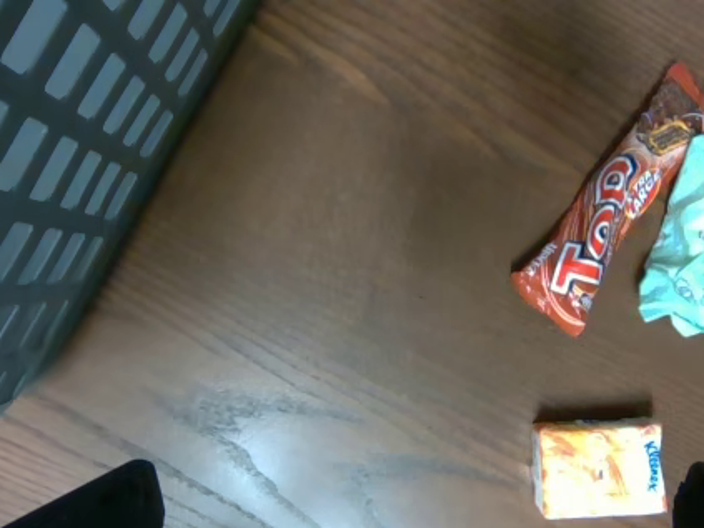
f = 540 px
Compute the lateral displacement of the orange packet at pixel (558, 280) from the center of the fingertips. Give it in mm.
right 82
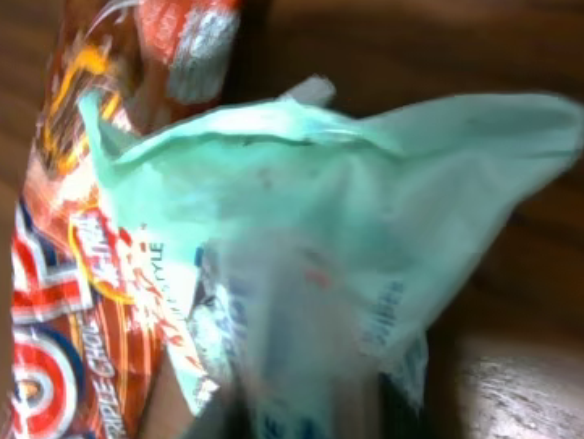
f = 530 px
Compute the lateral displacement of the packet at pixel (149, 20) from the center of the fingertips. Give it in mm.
left 26
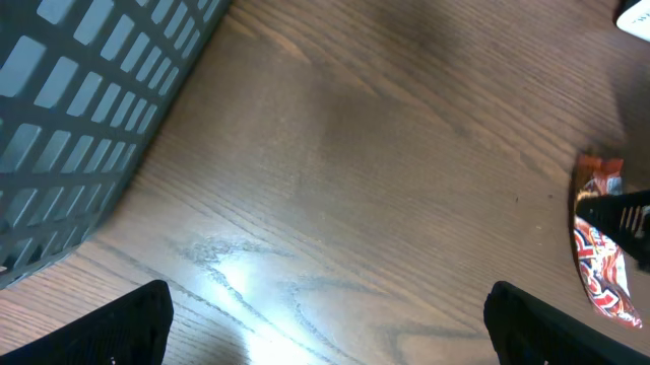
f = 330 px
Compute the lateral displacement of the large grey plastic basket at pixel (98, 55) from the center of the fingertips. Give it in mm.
left 123
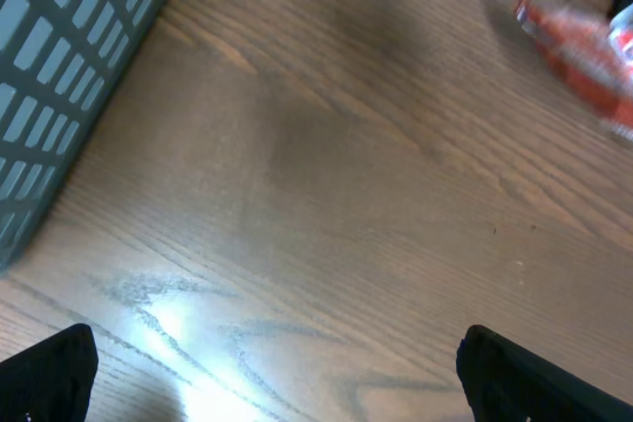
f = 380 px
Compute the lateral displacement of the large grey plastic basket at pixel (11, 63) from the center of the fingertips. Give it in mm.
left 123
